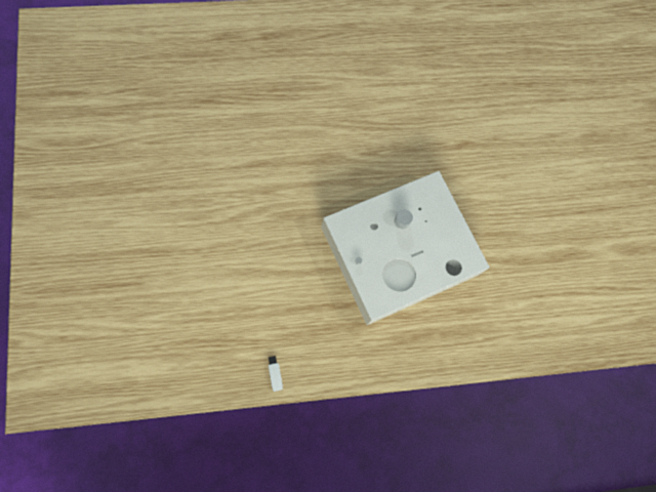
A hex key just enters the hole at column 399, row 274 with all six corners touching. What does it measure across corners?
2.0 inches

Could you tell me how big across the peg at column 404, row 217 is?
1.0 inches

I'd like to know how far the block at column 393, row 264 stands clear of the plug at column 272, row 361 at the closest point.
5.8 inches

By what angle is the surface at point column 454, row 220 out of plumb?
90°

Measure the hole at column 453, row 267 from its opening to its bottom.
1.2 inches

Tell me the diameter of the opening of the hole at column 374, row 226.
0.5 inches

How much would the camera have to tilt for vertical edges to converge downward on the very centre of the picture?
16°

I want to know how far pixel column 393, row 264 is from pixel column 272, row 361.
9.2 inches

